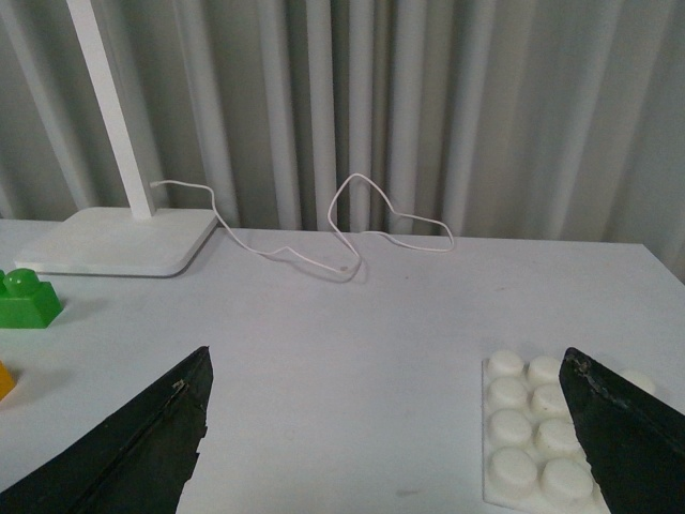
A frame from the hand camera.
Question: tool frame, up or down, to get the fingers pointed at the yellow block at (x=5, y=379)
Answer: Down

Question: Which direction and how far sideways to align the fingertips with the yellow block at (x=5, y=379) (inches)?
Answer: Left 11 inches

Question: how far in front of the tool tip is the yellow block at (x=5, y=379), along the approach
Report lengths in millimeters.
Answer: 175 millimeters

